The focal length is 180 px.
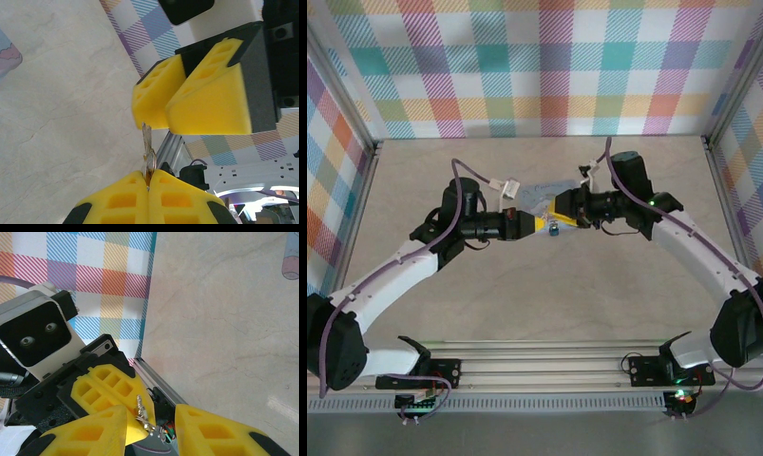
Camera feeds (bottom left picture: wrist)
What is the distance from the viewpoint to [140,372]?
74.9 centimetres

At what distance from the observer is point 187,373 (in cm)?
47.7

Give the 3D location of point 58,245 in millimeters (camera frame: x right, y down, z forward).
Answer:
(-280, -315, 575)

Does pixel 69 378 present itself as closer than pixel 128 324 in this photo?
Yes

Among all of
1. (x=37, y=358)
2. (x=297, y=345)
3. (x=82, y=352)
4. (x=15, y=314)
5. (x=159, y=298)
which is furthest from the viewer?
(x=159, y=298)

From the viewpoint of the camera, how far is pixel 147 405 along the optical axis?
0.12 metres

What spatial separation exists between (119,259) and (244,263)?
0.46 m

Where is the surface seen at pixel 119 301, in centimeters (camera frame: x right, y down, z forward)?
(-10.6, -16.6, 71.1)

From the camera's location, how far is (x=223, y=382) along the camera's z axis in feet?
1.22

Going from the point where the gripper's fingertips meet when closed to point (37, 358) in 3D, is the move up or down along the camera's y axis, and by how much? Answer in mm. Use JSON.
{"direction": "up", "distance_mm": 25}

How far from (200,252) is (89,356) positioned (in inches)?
15.62

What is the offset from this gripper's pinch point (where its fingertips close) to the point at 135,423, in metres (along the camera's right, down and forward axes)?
(-0.009, 0.015, 0.022)

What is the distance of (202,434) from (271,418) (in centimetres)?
29.8

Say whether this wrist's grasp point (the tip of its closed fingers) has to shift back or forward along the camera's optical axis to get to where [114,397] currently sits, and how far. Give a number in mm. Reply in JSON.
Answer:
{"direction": "forward", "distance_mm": 36}

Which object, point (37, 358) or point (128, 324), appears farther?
point (128, 324)

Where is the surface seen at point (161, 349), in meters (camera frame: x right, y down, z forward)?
(0.047, 0.014, 0.598)

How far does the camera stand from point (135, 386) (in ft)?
0.44

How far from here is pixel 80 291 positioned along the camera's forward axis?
643mm

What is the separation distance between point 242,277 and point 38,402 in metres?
0.36

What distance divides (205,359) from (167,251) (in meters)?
0.36

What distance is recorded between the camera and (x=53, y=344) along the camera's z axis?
141 mm

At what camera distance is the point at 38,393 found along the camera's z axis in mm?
143

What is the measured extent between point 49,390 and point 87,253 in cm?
59.5

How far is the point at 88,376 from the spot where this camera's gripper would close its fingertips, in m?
0.07

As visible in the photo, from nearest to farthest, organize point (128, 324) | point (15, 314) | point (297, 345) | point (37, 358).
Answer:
point (15, 314) < point (37, 358) < point (297, 345) < point (128, 324)

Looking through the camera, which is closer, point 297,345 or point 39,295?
point 39,295

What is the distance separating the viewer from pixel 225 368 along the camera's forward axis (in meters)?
0.37
